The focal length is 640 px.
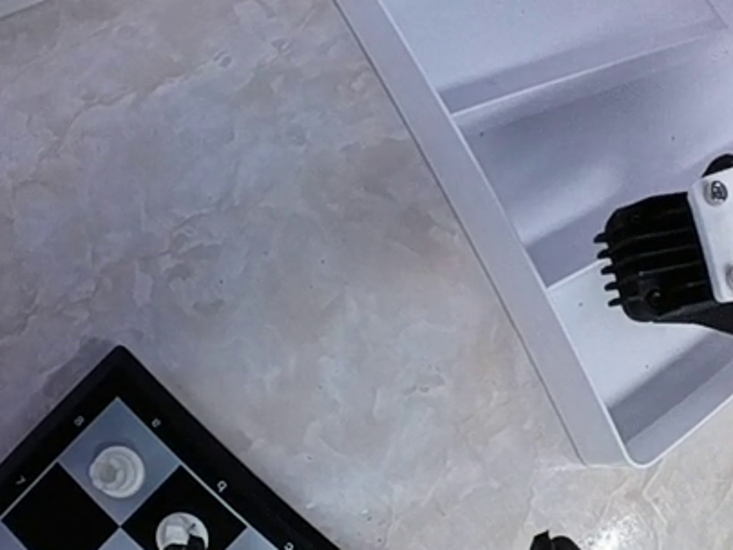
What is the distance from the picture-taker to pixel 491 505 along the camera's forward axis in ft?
0.801

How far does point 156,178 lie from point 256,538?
0.148 meters

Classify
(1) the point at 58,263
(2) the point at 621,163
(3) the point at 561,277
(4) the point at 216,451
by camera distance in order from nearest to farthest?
(4) the point at 216,451 → (1) the point at 58,263 → (3) the point at 561,277 → (2) the point at 621,163

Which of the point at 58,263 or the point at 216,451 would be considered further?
the point at 58,263

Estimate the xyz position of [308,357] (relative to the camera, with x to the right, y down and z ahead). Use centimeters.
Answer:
(-2.2, 3.2, 24.6)

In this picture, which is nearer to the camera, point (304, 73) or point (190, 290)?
point (190, 290)

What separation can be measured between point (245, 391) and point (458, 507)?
0.096m

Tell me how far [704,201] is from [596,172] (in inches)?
5.46

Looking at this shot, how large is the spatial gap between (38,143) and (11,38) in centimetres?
6.3

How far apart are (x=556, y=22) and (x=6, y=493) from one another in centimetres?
34.6

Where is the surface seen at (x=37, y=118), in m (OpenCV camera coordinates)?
(-0.145, -0.068, 0.250)

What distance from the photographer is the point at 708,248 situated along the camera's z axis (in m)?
0.165

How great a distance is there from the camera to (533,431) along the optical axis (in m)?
0.257

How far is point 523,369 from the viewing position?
26.4 cm

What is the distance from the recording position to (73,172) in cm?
24.7

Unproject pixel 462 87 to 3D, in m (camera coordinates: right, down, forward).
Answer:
(0.047, -0.090, 0.298)

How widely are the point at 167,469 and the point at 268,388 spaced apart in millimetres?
51

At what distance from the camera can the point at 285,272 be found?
0.835ft

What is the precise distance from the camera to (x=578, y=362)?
0.758ft

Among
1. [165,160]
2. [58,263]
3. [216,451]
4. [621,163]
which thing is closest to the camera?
[216,451]

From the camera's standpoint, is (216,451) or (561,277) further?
(561,277)

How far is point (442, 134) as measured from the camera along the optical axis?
10.27 inches

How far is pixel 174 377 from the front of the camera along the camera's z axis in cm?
23.3
